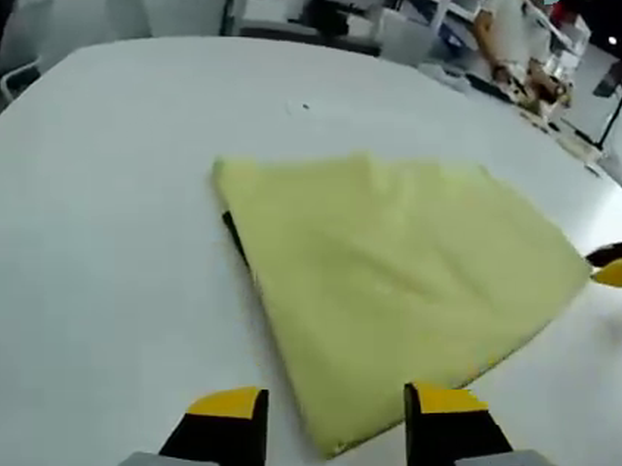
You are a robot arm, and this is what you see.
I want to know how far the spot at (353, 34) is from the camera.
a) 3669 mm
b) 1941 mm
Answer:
b) 1941 mm
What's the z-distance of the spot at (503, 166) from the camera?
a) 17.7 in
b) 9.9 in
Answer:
a) 17.7 in
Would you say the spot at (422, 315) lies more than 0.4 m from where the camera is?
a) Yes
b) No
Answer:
b) No
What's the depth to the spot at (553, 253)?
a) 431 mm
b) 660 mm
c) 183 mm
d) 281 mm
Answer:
d) 281 mm
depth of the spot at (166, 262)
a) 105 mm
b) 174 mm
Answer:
b) 174 mm
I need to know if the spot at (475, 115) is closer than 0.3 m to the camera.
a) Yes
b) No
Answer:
b) No
